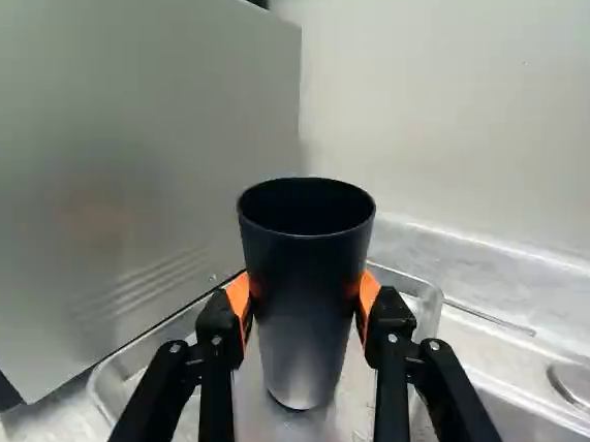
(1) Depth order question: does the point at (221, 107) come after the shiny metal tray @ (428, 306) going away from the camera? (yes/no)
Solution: no
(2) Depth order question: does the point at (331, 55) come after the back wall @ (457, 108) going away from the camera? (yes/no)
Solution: yes
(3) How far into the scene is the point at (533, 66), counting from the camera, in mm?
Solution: 252 mm
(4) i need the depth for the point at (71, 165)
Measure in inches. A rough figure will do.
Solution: 7 in
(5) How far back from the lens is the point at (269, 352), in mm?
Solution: 161 mm
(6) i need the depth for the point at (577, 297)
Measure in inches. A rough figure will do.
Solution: 10 in
